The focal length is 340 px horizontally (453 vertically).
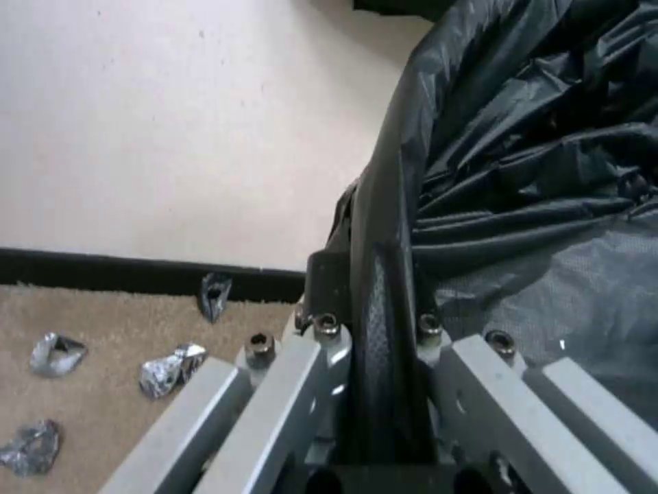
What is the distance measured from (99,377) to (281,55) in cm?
41.6

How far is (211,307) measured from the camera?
571 mm

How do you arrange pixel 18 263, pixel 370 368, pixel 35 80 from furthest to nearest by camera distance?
pixel 18 263, pixel 35 80, pixel 370 368

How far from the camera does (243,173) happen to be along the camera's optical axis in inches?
19.47

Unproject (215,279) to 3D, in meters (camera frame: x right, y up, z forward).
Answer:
(-0.195, -0.037, 0.576)

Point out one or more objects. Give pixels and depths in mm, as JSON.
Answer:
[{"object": "bag", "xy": [534, 172], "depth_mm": 195}]

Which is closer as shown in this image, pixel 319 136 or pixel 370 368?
pixel 370 368

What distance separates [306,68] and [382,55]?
0.327 feet

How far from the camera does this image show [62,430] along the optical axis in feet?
1.38

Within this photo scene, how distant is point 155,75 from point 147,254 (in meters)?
0.23

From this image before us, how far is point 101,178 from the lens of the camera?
0.47m

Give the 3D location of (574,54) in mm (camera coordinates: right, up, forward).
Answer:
(130, 78, 178)

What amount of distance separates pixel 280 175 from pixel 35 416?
396mm

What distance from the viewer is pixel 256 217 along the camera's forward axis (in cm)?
53.7

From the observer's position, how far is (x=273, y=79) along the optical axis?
43.3cm

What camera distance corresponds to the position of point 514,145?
193mm

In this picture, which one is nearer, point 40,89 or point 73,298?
point 40,89

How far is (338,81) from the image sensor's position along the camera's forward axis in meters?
0.45
